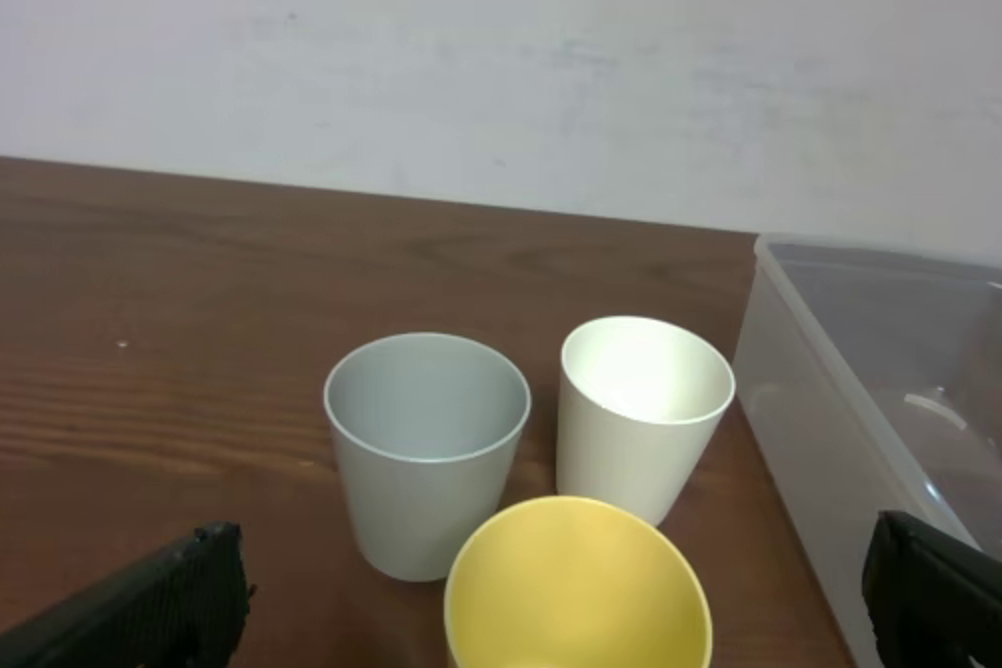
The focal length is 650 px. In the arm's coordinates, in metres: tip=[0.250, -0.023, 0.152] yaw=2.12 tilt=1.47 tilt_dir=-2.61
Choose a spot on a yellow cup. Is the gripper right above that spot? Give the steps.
Yellow cup: at (579, 599)
Where the gripper would land: below the picture
Error right in the picture ≈ 0.032 m
Error up in the picture ≈ 0.078 m
Picture right, in the arm's axes = (cos(yaw), sin(yaw)) = (cos(2.12), sin(2.12)) = (-0.522, 0.853)
Picture up, in the arm's axes = (-sin(yaw), cos(yaw)) = (-0.853, -0.522)
Move = error right × picture right + error up × picture up = 0.032 × (-0.522, 0.853) + 0.078 × (-0.853, -0.522) = (-0.083, -0.013) m
Target = tip + move = (0.250, -0.023) + (-0.083, -0.013) = (0.167, -0.036) m
Length of the move = √((-0.083)² + (-0.013)²) = 0.084 m
Lined up (within 0.02 m)? 0.084 ≥ 0.02, so no
